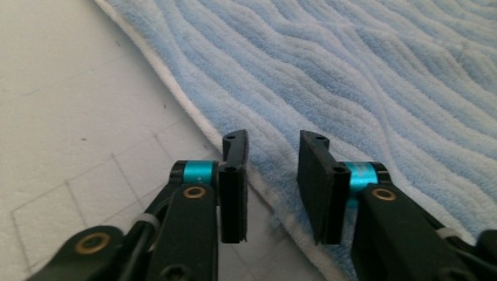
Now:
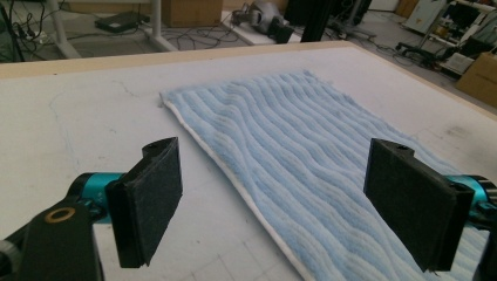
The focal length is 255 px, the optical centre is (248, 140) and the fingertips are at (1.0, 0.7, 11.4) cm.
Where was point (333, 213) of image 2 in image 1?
[300, 78]
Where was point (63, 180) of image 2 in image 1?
out of view
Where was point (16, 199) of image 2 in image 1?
out of view
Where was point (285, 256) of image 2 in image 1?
[216, 149]
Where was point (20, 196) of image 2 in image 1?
out of view
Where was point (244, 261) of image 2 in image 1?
[150, 159]
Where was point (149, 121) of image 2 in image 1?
out of view
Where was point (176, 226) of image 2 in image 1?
[52, 122]
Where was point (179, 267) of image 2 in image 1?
[48, 175]
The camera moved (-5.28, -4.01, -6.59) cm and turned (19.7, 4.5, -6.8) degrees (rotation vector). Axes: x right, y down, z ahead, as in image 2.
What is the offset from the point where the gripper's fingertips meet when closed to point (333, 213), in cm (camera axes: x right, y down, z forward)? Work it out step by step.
Match in image 1: (300, 78)
Lens distortion: small
Corrected for the turn = (300, 78) rotated by (-19.7, -4.5, 6.8) degrees = (280, 172)
Parallax in x = 280 - 333 = -53 px
Pixels from centre = 280 - 248 = 32 px
Depth = (focal length × move right - pixels from centre × move ahead) / parallax = (255 × (-5.28) - 32 × (-6.59)) / (-53) = (-1346.4 - (-210.88)) / (-53) = -1135.52 / (-53) = 21.4 cm
Right of the camera = (x - centre x) × depth / focal length = (333 - 248) × 21.4 / 255 = 7.1 cm
Down from the camera = (y - centre y) × depth / focal length = (213 - 140) × 21.4 / 255 = 6.1 cm
From the fingertips = (right, down, depth) - fingertips = (7.1, 6.1, 21.4) - (1.0, 0.7, 11.4) = (6.1, 5.4, 10.0) cm
Would closing now pinch that exact spot? no
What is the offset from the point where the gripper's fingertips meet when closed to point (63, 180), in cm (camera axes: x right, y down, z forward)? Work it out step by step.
Match in image 1: out of view, so can't triangulate
Depth ≈ 18.4 cm
Right of the camera ≈ -13.5 cm
Down from the camera ≈ 2.9 cm
From the fingertips = (right, down, depth) - fingertips = (-13.5, 2.9, 18.4) - (1.0, 0.7, 11.4) = (-14.5, 2.2, 7.0) cm
Would closing now pinch that exact spot? no
